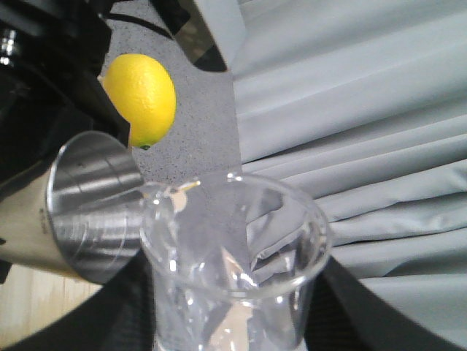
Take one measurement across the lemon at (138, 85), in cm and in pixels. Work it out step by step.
Actual span ≈ 7.8 cm
Endpoints: (124, 54), (162, 136)
Span in pixels = √((162 - 124)² + (136 - 54)²) = 90 px
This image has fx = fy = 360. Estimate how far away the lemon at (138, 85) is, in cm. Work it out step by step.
Distance from the camera = focal length × actual span / span in pixels = 360 × 7.8 / 90 = 31.2 cm
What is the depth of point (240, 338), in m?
0.093
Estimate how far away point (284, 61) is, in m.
0.740
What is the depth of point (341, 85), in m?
0.649
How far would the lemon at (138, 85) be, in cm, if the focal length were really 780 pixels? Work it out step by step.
Distance from the camera = focal length × actual span / span in pixels = 780 × 7.8 / 90 = 67.6 cm
